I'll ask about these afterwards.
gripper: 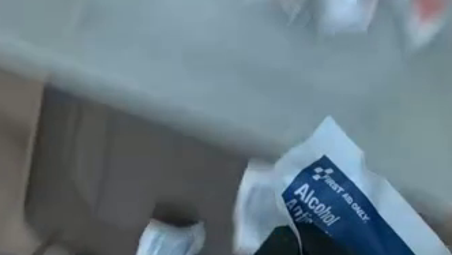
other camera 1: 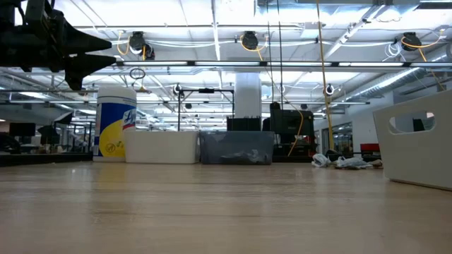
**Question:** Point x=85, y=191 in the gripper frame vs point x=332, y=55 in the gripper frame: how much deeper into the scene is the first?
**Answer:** 3.5 centimeters

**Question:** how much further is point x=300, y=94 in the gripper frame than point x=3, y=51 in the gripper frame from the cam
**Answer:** 7.6 centimeters

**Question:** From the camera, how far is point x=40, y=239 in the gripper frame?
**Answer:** 25.8 centimeters

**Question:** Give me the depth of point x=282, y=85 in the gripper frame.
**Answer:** 21.6 centimeters

